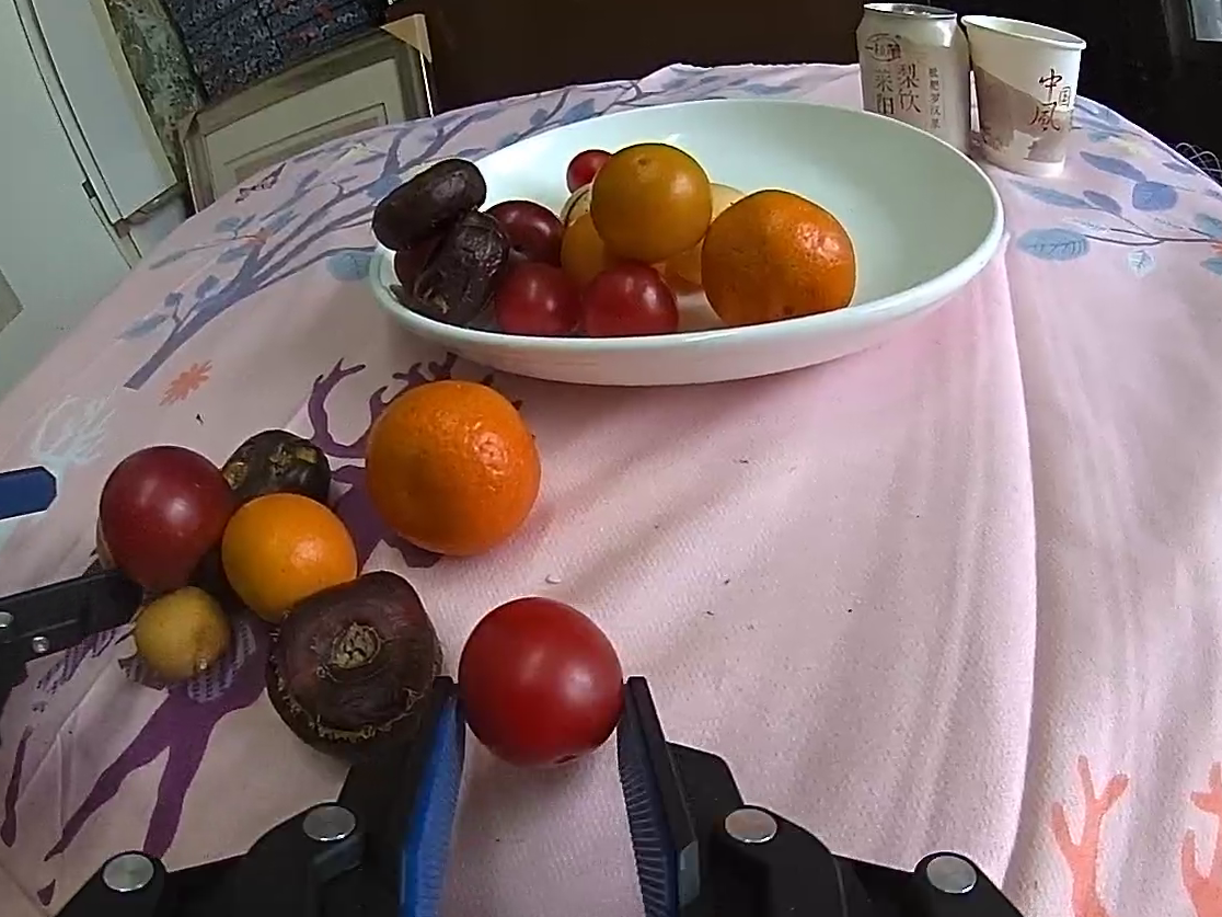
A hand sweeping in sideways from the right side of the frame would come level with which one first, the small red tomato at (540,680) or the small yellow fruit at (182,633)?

the small red tomato

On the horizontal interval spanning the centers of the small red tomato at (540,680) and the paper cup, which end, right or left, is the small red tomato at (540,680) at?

left

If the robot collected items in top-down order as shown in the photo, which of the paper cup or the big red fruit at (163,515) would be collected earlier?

the paper cup

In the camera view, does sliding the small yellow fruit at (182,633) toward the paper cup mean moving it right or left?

right

